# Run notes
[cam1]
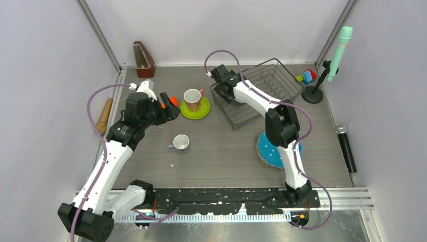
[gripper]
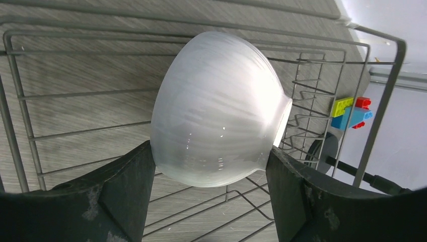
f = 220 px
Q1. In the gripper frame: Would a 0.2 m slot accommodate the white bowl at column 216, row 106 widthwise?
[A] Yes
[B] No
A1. A

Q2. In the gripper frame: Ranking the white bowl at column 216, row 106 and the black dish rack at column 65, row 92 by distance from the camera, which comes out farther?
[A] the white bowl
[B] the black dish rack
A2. B

